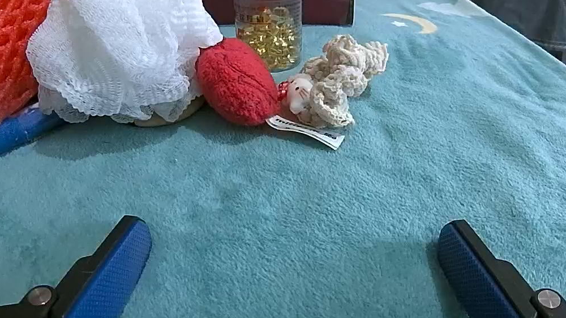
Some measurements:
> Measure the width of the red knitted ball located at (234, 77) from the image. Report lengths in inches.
Just about 1.2 in.
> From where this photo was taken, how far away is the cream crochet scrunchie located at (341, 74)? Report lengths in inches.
Roughly 6.1 in from the viewpoint.
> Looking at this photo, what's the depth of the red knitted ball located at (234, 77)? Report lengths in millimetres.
Roughly 147 mm from the viewpoint.
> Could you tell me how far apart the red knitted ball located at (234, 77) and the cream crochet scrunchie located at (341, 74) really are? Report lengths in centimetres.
I'd say 4.7 cm.
